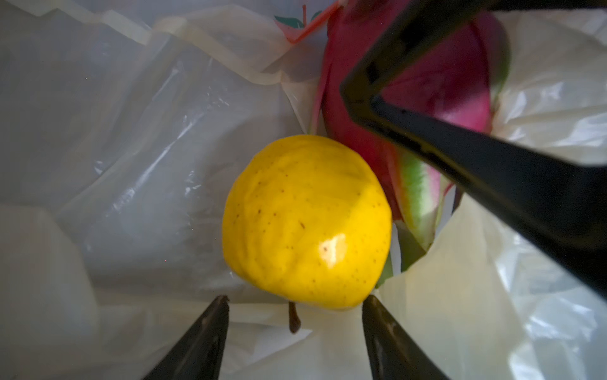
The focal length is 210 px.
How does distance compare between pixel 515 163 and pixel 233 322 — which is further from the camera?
pixel 233 322

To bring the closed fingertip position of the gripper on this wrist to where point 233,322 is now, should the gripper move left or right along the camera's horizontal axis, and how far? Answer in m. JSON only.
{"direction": "left", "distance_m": 0.037}

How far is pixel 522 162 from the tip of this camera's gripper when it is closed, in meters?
0.089

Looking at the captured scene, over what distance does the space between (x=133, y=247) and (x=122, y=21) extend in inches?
4.57

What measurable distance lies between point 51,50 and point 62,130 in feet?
0.126

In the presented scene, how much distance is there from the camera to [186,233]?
4.92 inches

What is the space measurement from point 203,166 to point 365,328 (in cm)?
11.6

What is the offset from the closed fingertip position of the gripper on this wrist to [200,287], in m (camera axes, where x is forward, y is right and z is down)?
(0.030, -0.057, 0.005)

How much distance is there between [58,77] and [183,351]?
138 millimetres

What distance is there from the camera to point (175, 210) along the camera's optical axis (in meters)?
0.124

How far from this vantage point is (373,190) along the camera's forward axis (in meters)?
0.094

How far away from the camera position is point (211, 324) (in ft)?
0.255

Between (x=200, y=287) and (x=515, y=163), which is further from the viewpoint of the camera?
(x=200, y=287)

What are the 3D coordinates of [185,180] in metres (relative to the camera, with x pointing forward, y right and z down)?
(0.124, -0.066, -0.003)

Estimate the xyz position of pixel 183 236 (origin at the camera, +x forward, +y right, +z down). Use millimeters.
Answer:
(125, -67, 27)

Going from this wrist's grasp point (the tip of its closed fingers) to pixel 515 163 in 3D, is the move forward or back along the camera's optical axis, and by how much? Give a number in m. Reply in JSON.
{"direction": "back", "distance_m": 0.044}

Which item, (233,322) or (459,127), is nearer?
(459,127)

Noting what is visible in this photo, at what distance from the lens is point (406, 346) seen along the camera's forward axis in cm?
6.5

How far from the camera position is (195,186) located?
0.126 metres

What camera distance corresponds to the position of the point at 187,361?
0.062 m

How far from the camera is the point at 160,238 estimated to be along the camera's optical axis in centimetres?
12.1

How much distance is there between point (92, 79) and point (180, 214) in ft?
0.261

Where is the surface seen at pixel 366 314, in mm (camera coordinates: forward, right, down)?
(91, 29, 51)

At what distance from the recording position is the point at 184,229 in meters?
0.125

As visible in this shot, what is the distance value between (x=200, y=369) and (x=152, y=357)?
0.058m
